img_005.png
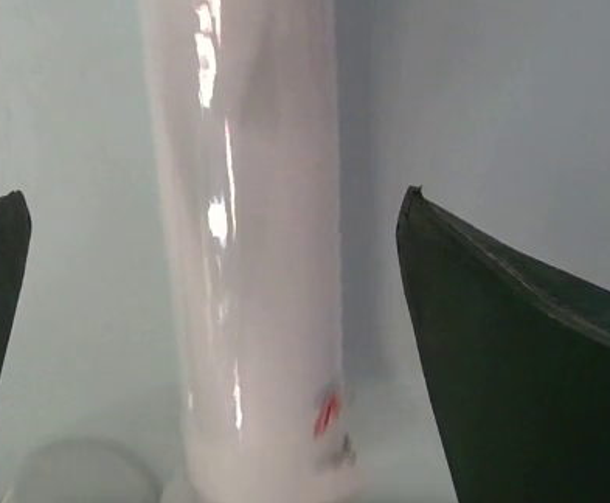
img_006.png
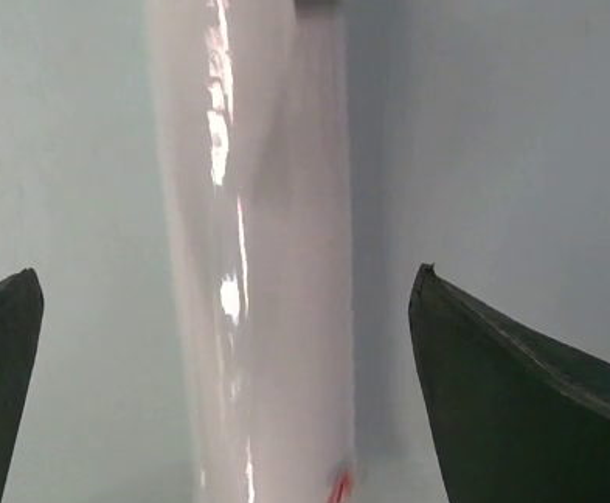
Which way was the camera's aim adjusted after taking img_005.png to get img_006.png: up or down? Up
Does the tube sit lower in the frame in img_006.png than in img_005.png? Yes
